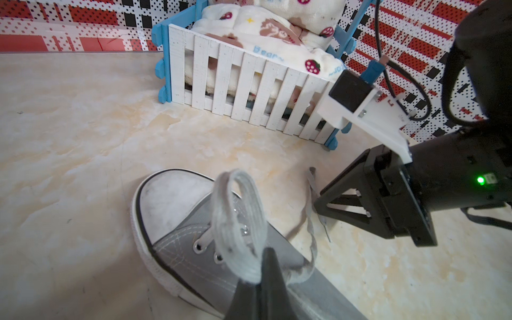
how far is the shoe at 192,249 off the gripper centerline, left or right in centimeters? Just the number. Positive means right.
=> -4.7
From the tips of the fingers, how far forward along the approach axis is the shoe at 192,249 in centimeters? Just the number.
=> 2.4
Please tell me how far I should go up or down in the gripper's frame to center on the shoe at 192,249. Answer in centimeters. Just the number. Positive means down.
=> 2.4
